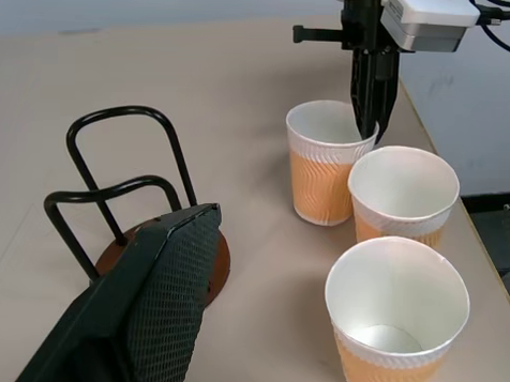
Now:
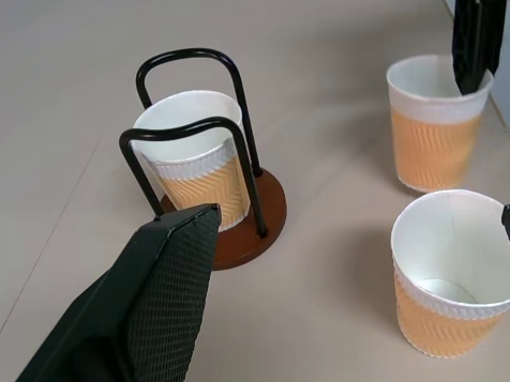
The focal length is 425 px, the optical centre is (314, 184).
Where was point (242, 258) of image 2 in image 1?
hidden
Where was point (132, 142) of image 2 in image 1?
[58, 205]
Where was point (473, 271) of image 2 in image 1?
[414, 315]
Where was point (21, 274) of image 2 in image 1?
out of view
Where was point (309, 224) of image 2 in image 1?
[253, 275]
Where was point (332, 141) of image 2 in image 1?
[277, 190]
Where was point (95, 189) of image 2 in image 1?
[30, 251]
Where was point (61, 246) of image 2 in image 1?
out of view
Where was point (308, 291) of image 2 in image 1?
[252, 347]
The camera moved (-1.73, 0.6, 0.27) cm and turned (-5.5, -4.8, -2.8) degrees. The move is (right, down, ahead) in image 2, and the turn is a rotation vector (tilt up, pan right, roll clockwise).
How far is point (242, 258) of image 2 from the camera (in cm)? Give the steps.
Match in image 1: hidden, so can't triangulate
Depth ~ 30.0 cm
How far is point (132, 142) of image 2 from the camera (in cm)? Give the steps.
Match in image 1: (58, 205)
Lens distortion: small
Corrected for the turn = (58, 205) rotated by (5.5, 4.8, 2.8) degrees = (104, 153)
Shift in x = 104 - 132 = -28 px
Pixels from centre = 104 - 314 = -210 px
Depth = (focal length * move right - pixels from centre * move ahead) / shift = (425 * (-1.73) - (-210) * 0.27) / (-28) = (-735.25 - (-56.7)) / (-28) = -678.55 / (-28) = 24.2 cm
